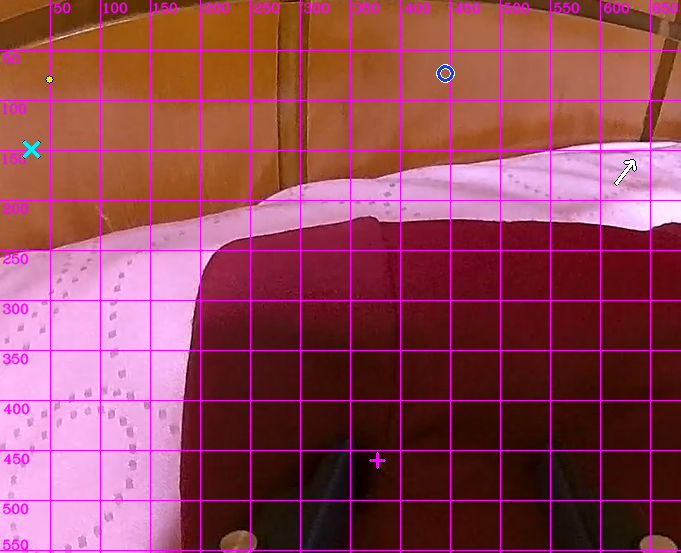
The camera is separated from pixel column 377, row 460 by 5 inches.
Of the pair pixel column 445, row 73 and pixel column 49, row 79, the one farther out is pixel column 445, row 73.
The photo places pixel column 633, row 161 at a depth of 15 inches.
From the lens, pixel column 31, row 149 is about 11 inches away.
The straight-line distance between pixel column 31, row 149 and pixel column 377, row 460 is 12 inches.
